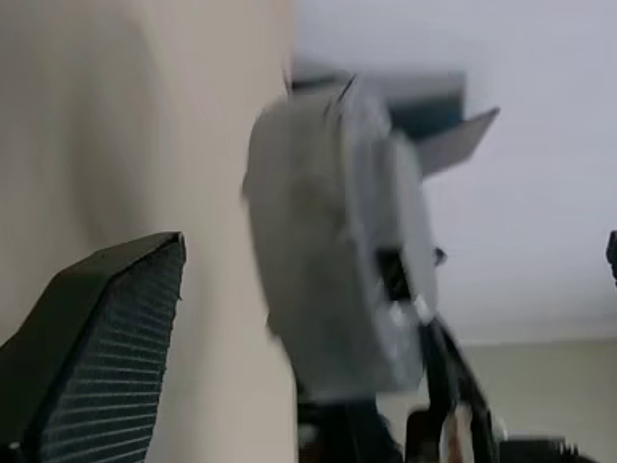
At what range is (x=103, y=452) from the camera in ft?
0.237

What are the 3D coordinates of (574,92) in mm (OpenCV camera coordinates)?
(356, -187, 820)

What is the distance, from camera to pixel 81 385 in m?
0.067

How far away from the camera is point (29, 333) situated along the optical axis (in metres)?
0.070

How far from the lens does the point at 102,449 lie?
7.2cm

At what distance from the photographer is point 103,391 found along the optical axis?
0.072 m

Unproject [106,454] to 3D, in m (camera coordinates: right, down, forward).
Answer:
(-0.023, 0.025, 0.073)

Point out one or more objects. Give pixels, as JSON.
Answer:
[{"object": "tabletop", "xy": [24, 52]}, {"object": "grey motor housing", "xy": [338, 245]}]

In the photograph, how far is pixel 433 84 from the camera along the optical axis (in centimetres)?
82.5

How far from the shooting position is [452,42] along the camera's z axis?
780 mm

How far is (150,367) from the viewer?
8.9 centimetres
